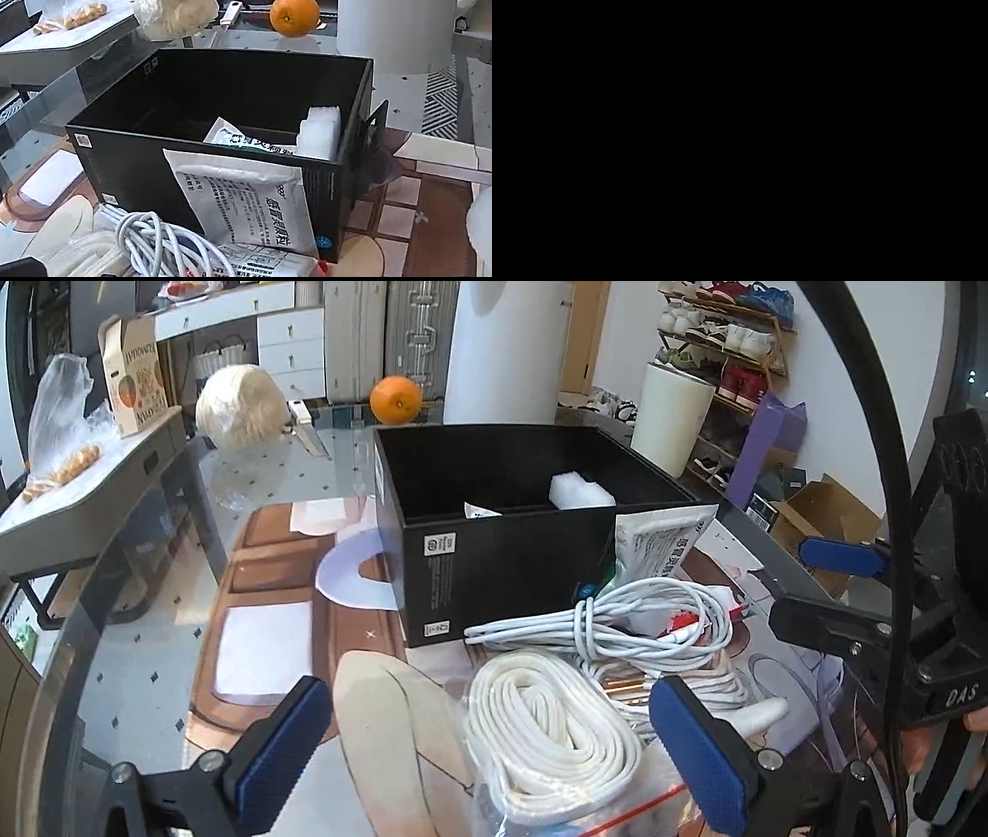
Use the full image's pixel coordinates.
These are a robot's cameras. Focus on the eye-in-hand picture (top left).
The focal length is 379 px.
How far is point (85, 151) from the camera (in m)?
0.220
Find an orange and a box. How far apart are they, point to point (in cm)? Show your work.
Orange: pixel (295, 14), depth ≈ 44.9 cm
Box: pixel (220, 119), depth ≈ 29.7 cm
Gap in the image plane ≈ 17.1 cm
Depth gap = 44.9 - 29.7 = 15.2 cm
Straight-line distance = sqrt(gap in the image plane^2 + depth gap^2) = sqrt(17.1^2 + 15.2^2) = 22.9 cm
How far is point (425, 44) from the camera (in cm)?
37.6
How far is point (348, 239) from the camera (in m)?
0.226
